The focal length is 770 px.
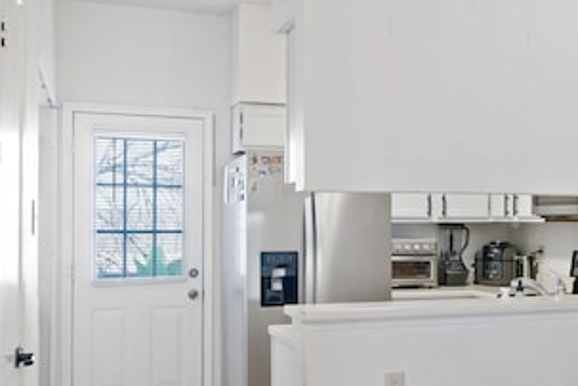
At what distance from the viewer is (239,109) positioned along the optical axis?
16.3 feet

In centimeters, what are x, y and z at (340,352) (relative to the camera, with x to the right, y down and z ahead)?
(18, 57, 270)

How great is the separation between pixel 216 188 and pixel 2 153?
10.8 feet

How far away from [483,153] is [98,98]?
9.88 feet

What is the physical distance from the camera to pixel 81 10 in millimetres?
5204

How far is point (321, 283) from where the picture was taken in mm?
4350

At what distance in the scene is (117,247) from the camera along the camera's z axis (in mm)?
5209

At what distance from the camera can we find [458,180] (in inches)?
116

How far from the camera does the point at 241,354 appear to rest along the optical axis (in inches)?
182

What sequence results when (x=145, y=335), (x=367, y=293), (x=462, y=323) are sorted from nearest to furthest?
(x=462, y=323) → (x=367, y=293) → (x=145, y=335)

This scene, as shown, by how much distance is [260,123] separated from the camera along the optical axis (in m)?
4.87

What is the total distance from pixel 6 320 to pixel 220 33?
351 cm

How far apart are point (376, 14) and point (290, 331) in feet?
4.05

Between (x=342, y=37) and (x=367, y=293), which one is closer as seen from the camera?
(x=342, y=37)

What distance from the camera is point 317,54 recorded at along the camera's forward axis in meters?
2.82

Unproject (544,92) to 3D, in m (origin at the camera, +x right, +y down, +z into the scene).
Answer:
(1.04, -0.41, 3.03)

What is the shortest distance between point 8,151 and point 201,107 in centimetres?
317

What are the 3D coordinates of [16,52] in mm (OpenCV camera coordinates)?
(-838, -433, 2534)

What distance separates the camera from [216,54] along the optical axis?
5408 mm

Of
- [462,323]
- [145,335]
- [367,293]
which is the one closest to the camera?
[462,323]

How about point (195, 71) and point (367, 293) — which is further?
point (195, 71)

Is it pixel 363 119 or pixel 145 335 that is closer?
pixel 363 119

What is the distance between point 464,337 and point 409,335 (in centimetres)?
23
